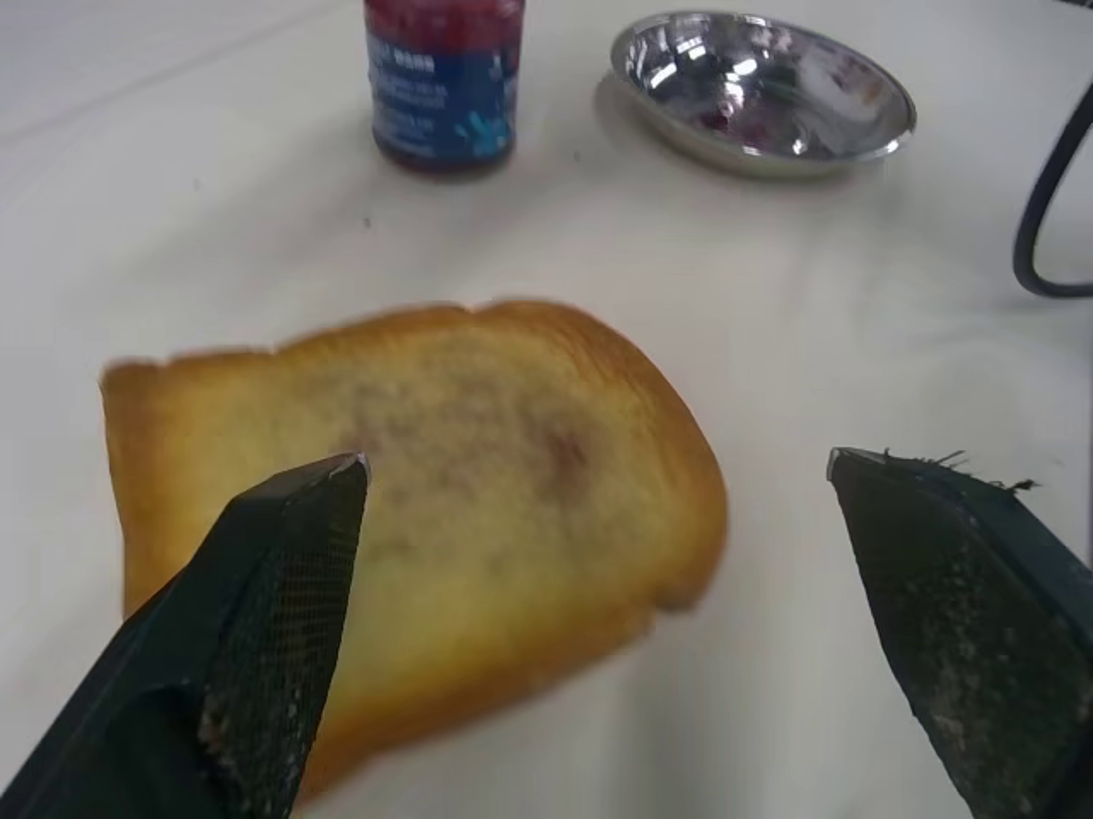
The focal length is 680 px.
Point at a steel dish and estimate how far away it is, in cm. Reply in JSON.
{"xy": [765, 87], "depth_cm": 33.8}
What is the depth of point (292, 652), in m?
0.071
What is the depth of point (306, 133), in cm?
27.7
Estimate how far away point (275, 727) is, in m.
0.066
